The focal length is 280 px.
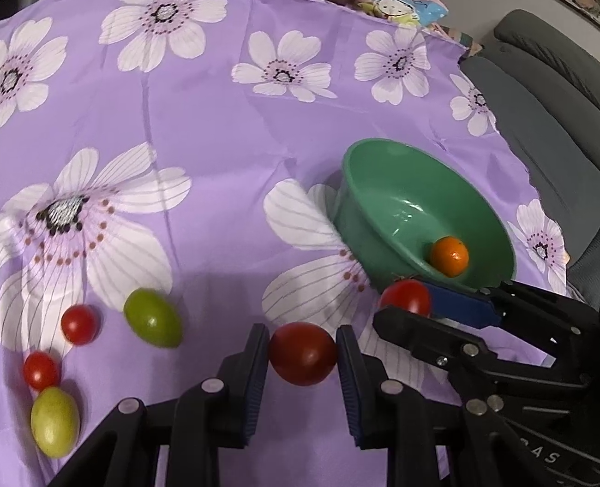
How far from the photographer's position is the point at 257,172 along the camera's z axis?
10.54 inches

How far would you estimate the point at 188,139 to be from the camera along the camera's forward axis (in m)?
0.313

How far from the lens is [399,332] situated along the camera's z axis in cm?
11.8

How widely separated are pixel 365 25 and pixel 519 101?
1.703 feet

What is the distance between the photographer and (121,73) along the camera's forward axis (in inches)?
14.43

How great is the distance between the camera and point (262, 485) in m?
0.126

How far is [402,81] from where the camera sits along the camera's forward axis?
63.4 centimetres

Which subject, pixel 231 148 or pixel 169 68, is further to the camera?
pixel 169 68

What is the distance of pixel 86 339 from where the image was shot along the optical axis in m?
0.142

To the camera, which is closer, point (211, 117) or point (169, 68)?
point (211, 117)

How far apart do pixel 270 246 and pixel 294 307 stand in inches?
2.21

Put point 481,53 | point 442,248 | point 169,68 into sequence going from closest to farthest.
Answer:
point 442,248 < point 169,68 < point 481,53

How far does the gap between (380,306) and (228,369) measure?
8.3 centimetres

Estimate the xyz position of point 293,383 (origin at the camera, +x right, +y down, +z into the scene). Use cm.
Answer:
(-0.3, 5.8, 10.8)

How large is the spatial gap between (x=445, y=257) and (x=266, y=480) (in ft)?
0.854

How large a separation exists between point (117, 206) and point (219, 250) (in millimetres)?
98

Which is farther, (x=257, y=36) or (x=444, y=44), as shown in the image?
(x=444, y=44)

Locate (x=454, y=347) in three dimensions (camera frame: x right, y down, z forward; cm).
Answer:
(6.4, 4.2, 10.0)

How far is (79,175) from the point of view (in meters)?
0.232

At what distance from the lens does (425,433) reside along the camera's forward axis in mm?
53

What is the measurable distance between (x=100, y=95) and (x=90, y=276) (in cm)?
34.8

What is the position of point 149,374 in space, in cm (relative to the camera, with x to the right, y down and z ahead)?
(-10.1, 8.5, 15.4)

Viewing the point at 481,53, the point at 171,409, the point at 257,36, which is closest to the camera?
the point at 171,409
